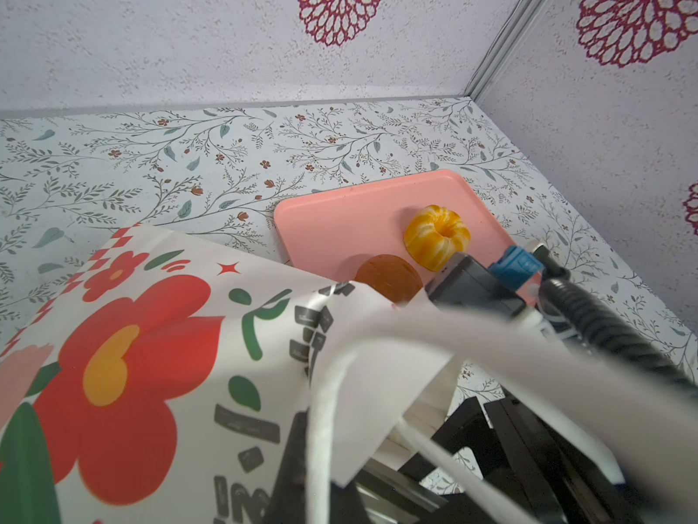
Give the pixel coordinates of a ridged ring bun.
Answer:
[436,236]

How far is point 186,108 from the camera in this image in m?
0.472

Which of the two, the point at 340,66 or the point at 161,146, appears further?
the point at 340,66

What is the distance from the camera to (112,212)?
0.337m

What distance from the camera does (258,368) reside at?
0.379ft

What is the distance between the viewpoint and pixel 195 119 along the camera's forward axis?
18.15 inches

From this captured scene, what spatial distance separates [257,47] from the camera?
0.494m

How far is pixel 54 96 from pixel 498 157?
82.9cm

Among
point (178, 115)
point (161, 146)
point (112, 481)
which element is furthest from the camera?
point (178, 115)

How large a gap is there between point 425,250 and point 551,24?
0.621 meters

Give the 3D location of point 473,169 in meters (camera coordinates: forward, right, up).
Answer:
(0.637, 0.249, 0.179)

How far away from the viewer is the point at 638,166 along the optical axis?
0.638m

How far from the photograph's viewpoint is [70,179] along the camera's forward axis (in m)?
0.340

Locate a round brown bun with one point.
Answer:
(389, 276)

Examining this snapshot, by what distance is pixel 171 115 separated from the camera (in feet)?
1.474

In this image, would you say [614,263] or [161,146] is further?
[614,263]

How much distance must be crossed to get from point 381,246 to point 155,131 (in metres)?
0.386

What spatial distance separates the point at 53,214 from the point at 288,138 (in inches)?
13.72

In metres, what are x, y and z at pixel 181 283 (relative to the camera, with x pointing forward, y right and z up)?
(0.169, -0.103, -0.012)
